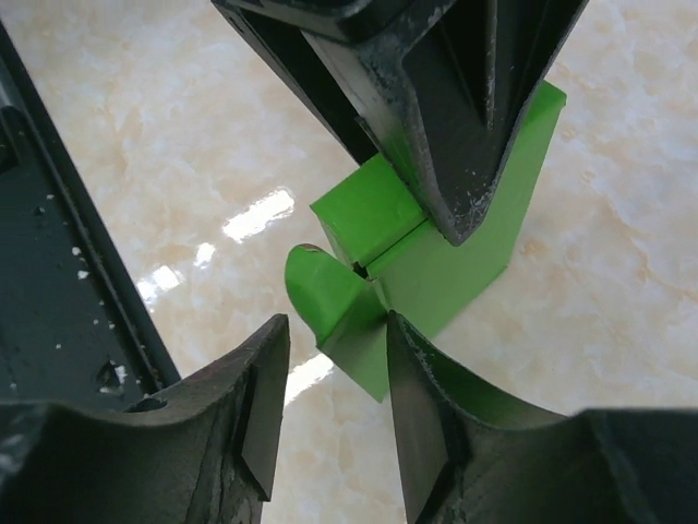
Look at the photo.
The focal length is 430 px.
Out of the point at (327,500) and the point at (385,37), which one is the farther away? The point at (327,500)
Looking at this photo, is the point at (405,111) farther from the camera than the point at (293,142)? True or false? False
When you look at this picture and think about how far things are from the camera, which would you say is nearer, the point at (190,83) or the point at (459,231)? The point at (459,231)
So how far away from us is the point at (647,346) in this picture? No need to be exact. 23cm
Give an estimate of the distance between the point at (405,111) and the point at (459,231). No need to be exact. 6cm
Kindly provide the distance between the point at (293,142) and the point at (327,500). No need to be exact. 21cm
